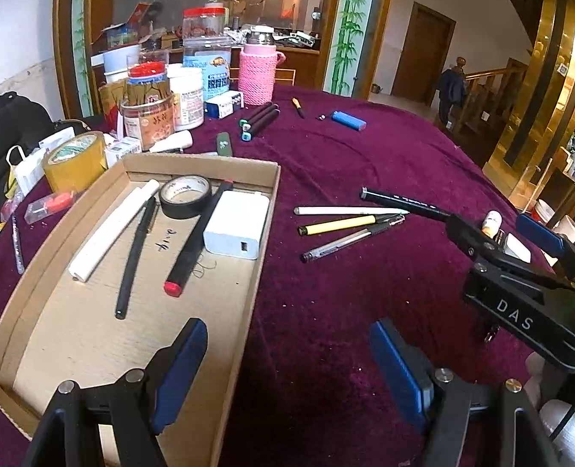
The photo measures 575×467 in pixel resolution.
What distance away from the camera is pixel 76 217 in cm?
21.0

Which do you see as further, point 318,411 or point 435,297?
point 435,297

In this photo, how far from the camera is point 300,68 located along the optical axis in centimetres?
108.6

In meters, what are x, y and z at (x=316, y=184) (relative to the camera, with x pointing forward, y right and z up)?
(0.328, 0.037, 0.062)

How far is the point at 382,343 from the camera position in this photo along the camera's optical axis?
0.315 ft

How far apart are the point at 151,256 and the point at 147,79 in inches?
9.89

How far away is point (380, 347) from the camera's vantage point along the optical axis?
0.321ft

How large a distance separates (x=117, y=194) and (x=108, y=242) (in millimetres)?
91

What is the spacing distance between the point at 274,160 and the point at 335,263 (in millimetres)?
190

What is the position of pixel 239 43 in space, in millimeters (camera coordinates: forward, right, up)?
(957, -220, 873)

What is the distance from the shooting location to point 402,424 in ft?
0.46

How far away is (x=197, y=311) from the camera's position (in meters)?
0.18

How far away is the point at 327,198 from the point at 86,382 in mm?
307

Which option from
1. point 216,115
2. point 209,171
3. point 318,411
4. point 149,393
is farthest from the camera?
point 216,115

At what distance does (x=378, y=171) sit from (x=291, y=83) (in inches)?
39.13

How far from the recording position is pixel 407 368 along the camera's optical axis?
0.07 metres

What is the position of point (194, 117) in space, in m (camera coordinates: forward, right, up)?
(0.406, -0.161, 0.205)

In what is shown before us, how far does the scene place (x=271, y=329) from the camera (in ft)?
0.61

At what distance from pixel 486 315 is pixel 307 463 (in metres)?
0.14

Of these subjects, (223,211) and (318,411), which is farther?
(223,211)

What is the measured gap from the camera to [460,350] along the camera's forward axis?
0.18 metres

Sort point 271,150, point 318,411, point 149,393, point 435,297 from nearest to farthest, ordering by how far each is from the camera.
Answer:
point 149,393
point 318,411
point 435,297
point 271,150

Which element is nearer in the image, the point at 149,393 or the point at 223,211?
the point at 149,393
